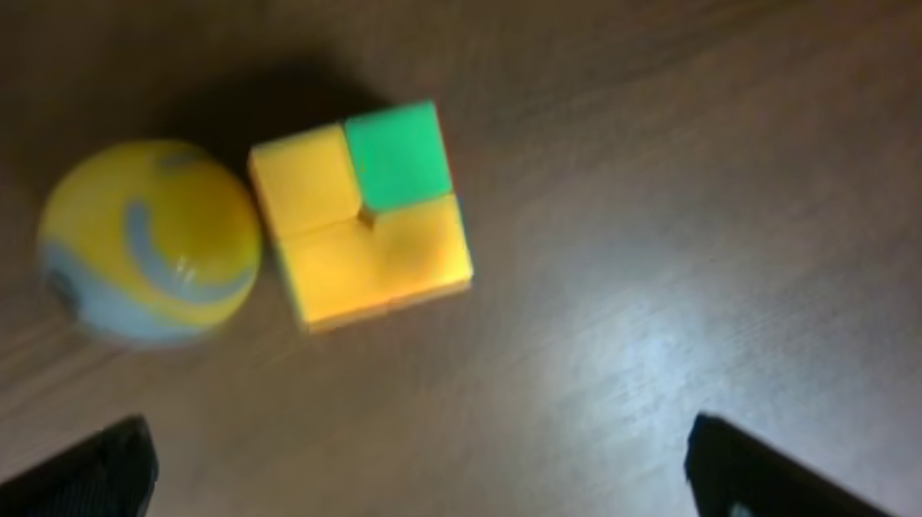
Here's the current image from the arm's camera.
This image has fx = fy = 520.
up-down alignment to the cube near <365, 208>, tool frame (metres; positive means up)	+0.025
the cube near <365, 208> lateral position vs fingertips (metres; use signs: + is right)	-0.011
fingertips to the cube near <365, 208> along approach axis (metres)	0.058
